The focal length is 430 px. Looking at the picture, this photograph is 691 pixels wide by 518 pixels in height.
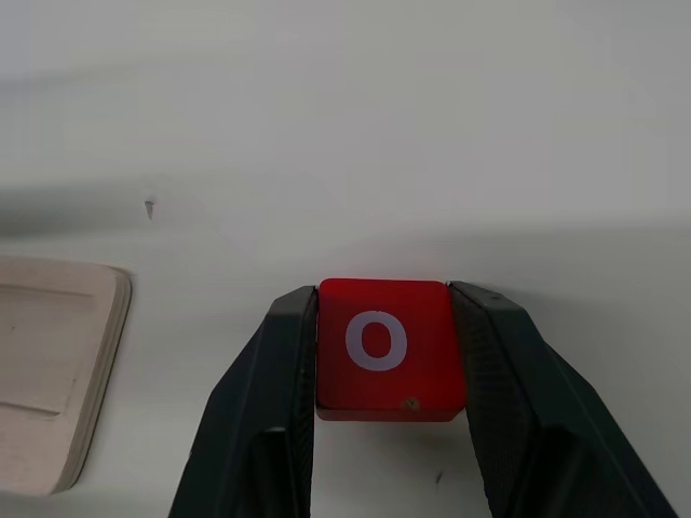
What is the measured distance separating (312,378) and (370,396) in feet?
0.06

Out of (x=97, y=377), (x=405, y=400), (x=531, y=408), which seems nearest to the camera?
(x=531, y=408)

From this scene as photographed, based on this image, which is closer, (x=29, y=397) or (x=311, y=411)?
(x=311, y=411)

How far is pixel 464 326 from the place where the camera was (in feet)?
0.29

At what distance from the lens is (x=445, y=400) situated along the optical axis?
0.09 m

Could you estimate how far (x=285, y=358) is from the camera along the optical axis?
2.65 inches

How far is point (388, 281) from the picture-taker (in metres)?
0.10

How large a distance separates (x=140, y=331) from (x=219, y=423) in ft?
0.29

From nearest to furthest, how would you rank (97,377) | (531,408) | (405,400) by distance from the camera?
(531,408) < (405,400) < (97,377)

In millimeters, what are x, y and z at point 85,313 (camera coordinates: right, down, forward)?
(-78, 17, 129)

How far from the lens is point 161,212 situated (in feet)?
0.49

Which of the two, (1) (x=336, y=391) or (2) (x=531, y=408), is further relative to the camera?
(1) (x=336, y=391)

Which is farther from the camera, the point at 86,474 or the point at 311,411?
the point at 86,474

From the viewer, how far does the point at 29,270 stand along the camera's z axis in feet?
0.45

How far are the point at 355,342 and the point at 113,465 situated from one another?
0.09 m

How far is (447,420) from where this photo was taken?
9.6 cm

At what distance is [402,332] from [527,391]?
1.39 inches

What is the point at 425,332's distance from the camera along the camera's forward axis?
0.09 metres

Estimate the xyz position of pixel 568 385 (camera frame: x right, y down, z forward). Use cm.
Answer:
(3.4, 1.9, 6.3)

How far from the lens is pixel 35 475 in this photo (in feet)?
0.37

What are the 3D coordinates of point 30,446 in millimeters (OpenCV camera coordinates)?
(-85, 52, 116)
